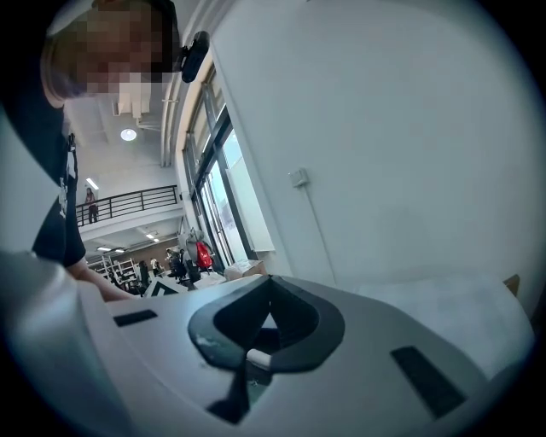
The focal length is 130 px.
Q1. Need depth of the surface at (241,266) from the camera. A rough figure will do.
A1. Around 4 feet.

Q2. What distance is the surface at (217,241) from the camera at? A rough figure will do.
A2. About 9 feet from the camera.

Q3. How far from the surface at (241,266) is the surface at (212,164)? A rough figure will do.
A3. About 6 feet apart.

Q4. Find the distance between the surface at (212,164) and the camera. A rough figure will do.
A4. I'd estimate 7 feet.

